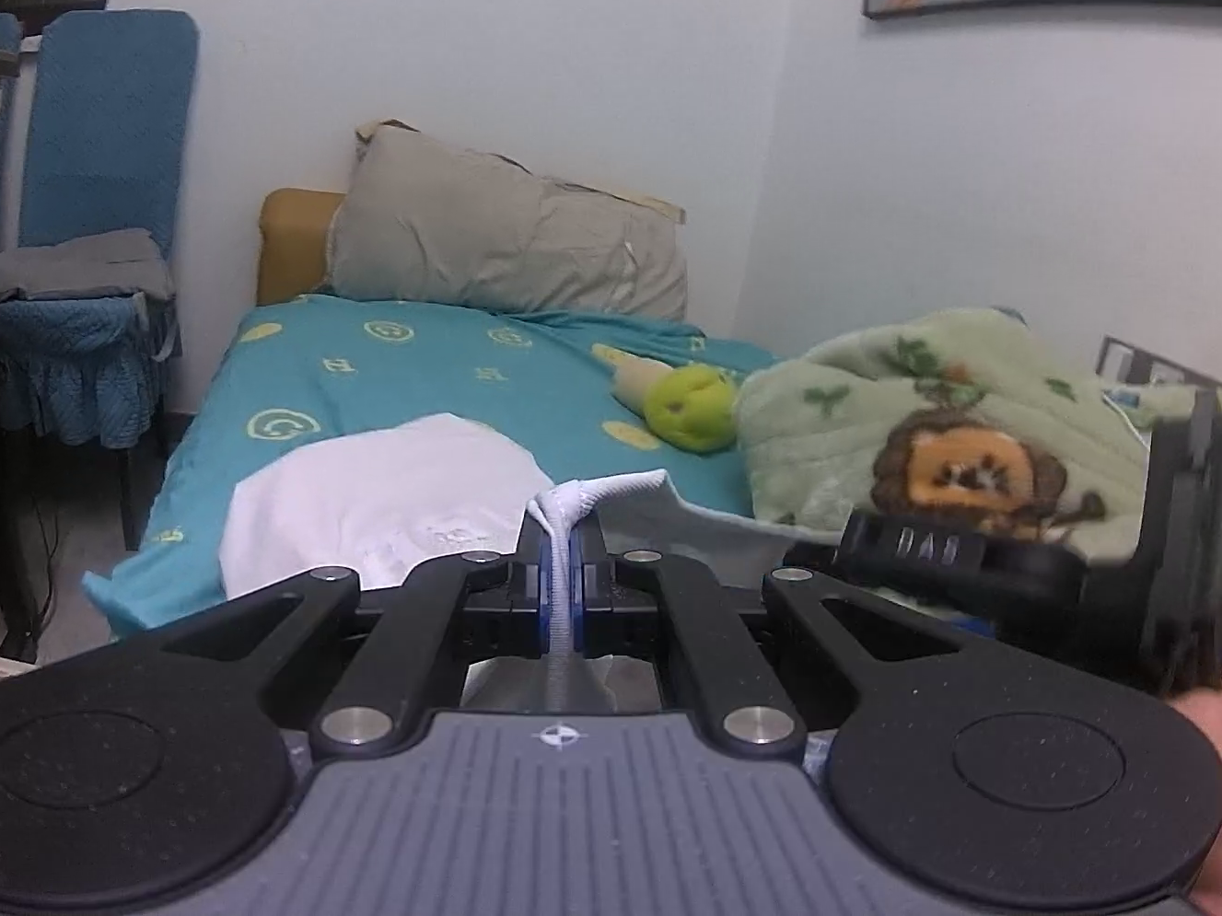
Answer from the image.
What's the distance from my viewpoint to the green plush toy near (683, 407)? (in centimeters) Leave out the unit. 80.3
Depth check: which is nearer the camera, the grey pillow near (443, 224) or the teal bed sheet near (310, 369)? teal bed sheet
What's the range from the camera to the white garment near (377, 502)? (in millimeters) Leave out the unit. 407
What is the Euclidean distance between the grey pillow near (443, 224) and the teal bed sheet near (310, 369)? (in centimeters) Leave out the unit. 46.1
